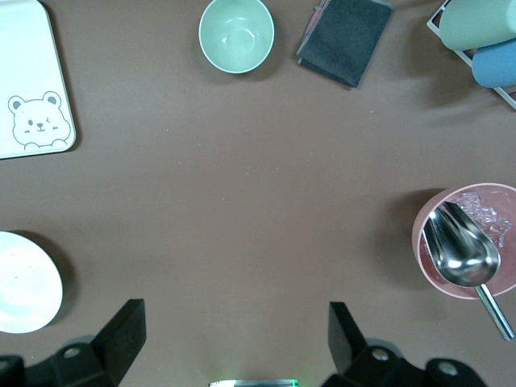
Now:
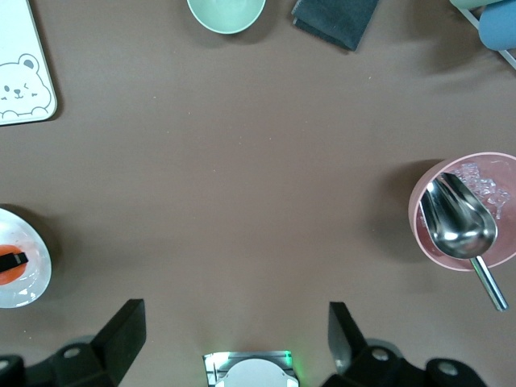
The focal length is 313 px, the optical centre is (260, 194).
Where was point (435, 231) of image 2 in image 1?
[439, 259]
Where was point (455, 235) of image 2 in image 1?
[459, 263]
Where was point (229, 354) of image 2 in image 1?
[235, 382]
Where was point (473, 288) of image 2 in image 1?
[480, 316]
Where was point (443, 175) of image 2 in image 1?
[445, 204]
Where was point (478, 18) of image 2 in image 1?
[471, 58]
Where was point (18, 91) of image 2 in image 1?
[40, 125]
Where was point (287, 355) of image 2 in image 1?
[293, 384]
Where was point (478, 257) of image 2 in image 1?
[482, 285]
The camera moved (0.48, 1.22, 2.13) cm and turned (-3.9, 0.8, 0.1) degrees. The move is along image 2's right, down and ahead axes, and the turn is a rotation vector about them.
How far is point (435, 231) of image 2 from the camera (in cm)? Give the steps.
Same point in image 1: (439, 259)
Lens distortion: small
Corrected for the turn = (439, 259) rotated by (3.9, -0.8, -0.1) degrees = (431, 236)
Shift in y = 236 - 231 = 5 px, too small to triangulate
Depth by eye ≈ 53.3 cm
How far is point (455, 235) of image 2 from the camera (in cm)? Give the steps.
Same point in image 1: (459, 263)
Lens distortion: small
Corrected for the turn = (459, 263) rotated by (3.9, -0.8, -0.1) degrees = (451, 240)
Shift in y = 240 - 235 = 5 px, too small to triangulate
Depth by eye ≈ 52.1 cm
